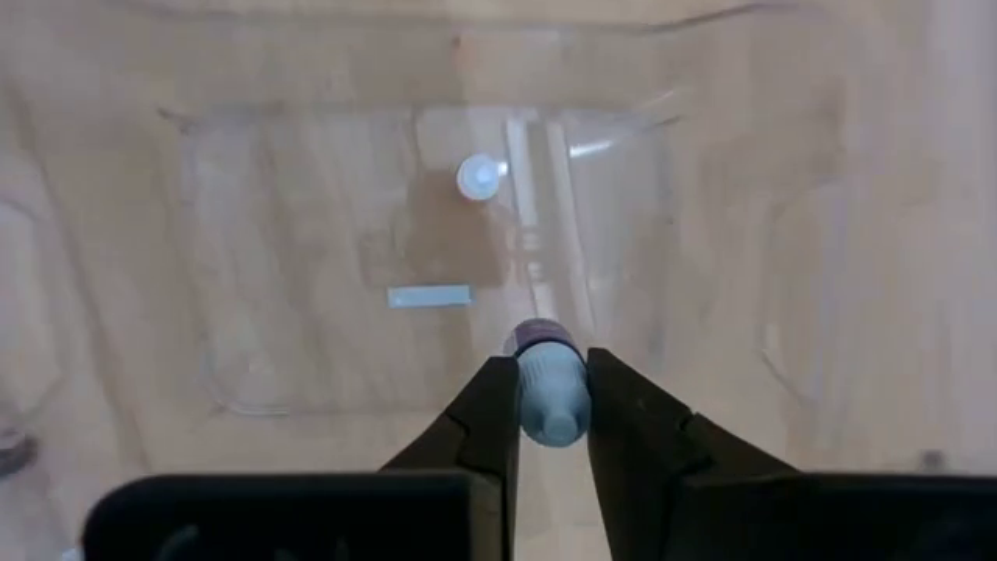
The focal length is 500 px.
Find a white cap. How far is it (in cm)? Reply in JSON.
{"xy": [479, 172], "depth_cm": 22.9}
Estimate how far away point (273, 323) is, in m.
0.242
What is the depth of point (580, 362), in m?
0.099
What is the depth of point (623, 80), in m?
0.238
